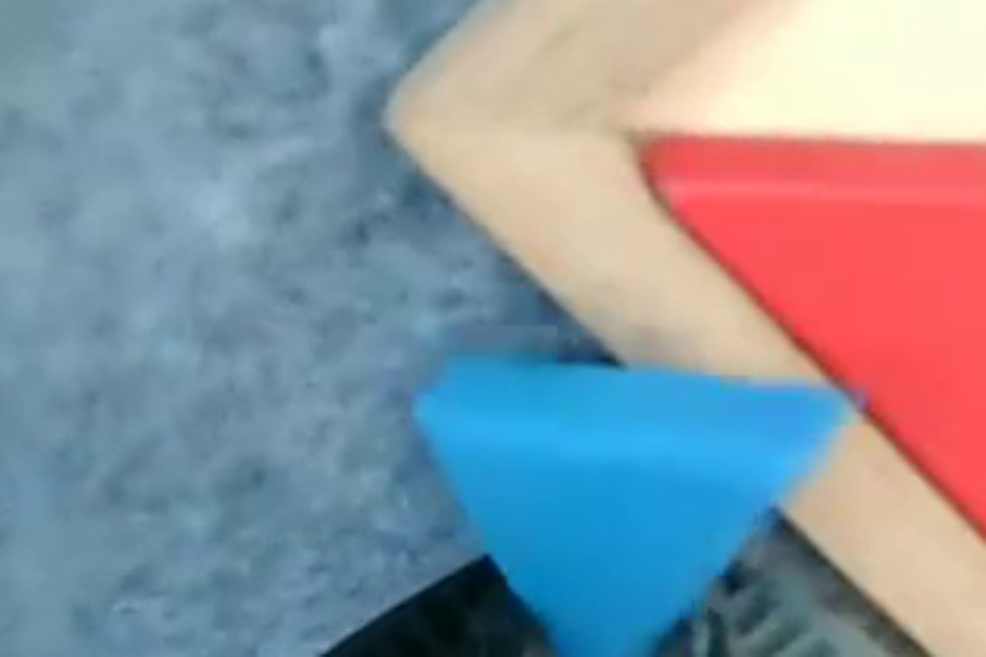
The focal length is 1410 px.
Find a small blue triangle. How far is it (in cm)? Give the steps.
Location: (611, 486)
Opposite edges: (499, 360), (732, 559)
Size in the image = √((732 - 499)² + (559 - 360)²) = 306 px
True size ≈ 2.2 cm
Distance from the camera = focal length · true size / size in the image = 1410 · 2.2 / 306 = 10.1 cm
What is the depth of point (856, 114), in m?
0.096
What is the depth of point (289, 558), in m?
0.114
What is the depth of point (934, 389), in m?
0.098
